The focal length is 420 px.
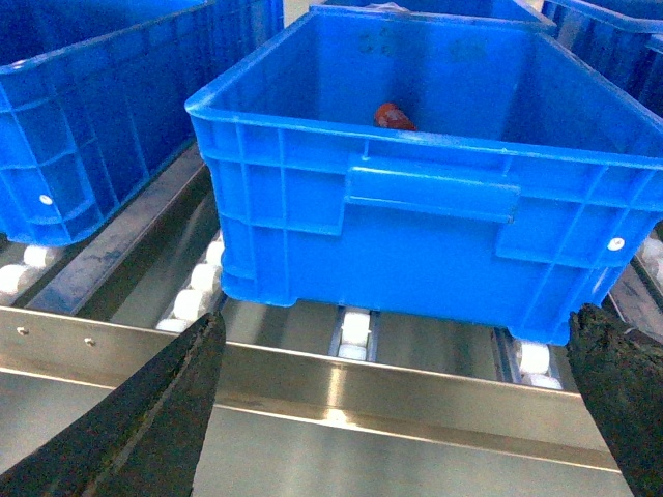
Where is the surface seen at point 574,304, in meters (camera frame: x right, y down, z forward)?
(0.173, 0.035, 0.303)

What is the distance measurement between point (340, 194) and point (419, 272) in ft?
0.271

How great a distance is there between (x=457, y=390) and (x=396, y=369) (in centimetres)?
4.8

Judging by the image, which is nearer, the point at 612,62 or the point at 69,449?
the point at 69,449

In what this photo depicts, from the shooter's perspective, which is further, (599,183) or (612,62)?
(612,62)

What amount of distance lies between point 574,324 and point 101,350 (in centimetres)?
33.2

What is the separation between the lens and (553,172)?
0.244 meters

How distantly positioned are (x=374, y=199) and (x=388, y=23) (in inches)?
17.46

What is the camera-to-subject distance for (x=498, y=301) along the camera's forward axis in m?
0.309

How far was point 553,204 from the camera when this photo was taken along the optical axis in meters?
0.255

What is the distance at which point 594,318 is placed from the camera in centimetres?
9.1

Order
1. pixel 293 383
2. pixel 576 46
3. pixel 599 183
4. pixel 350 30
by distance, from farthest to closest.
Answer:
pixel 576 46 > pixel 350 30 > pixel 293 383 > pixel 599 183

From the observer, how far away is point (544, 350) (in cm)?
33.1

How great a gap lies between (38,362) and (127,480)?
333 mm

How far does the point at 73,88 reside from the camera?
0.361m

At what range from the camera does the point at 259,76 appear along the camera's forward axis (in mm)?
377

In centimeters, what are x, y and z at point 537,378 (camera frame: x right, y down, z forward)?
(15.4, 9.4, 32.0)

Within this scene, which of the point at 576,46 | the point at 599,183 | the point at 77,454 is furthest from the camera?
the point at 576,46

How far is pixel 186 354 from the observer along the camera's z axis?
81mm

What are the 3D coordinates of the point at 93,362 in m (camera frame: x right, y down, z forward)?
(-0.191, 0.083, 0.322)

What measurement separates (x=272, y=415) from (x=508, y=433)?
0.620 feet

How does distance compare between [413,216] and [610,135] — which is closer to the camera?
[413,216]

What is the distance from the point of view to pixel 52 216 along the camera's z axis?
1.247 feet
